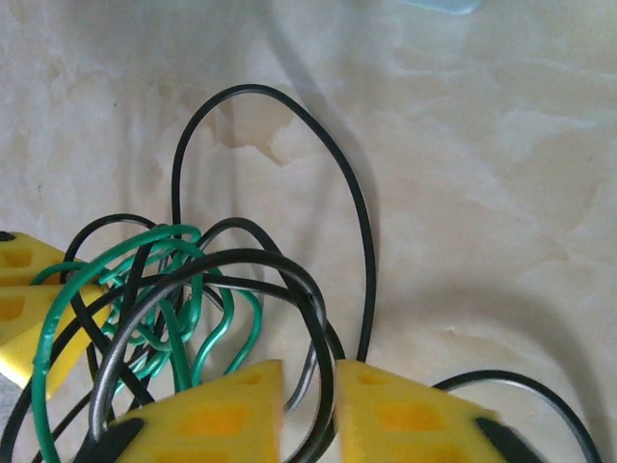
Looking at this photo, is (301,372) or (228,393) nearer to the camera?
(228,393)

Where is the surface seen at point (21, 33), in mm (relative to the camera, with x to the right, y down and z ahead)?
(-179, -126, 234)

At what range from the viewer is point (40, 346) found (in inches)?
4.38

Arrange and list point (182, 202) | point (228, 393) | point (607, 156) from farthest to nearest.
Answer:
point (182, 202), point (607, 156), point (228, 393)

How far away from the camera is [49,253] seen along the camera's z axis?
0.141 metres

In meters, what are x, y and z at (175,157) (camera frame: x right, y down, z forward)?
(-0.059, -0.034, 0.167)

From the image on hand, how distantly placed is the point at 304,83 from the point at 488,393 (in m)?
0.118

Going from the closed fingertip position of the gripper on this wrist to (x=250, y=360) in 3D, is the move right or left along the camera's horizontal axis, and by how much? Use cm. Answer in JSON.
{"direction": "left", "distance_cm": 2.4}

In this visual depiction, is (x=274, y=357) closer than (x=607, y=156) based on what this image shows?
No

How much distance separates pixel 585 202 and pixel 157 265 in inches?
6.26

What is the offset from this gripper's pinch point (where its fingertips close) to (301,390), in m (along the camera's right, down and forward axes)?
(-0.003, 0.019, 0.039)

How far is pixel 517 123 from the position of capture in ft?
0.345

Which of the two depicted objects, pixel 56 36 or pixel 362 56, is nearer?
pixel 362 56

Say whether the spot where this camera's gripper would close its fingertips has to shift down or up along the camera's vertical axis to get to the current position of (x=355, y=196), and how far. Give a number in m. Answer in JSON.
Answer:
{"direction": "up", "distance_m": 0.048}

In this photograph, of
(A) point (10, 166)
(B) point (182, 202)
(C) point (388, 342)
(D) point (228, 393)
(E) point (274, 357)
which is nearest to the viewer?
(D) point (228, 393)

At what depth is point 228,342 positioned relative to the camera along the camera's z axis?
0.153m

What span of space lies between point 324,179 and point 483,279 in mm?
60

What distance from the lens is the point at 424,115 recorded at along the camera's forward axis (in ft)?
0.385

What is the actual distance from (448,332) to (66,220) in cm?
20.5

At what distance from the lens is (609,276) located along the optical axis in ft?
0.312

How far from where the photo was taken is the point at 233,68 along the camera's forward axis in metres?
0.153

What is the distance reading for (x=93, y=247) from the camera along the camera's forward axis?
0.648ft

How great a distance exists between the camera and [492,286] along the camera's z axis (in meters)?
0.108

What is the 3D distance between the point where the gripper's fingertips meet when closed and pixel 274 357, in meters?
0.053

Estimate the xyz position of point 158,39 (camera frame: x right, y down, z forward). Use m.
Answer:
(-0.070, -0.092, 0.175)

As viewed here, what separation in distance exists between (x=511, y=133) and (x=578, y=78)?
2.0 centimetres

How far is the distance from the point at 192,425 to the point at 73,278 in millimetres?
74
